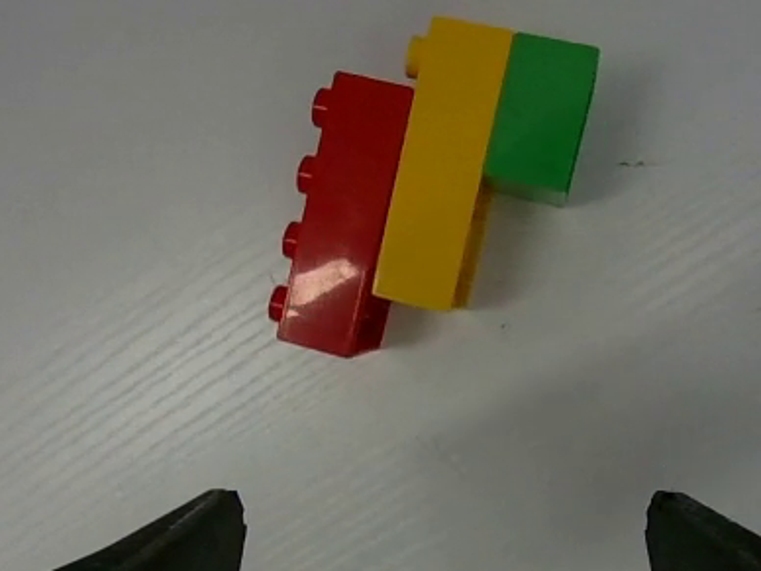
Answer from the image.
Q: the green brick at [550, 79] how wide
Tell me briefly.
A: Probably around 2.0 centimeters.
Q: Can you estimate how long the green brick at [550, 79] is? Answer in a sentence.
A: It's about 3.4 centimeters long.
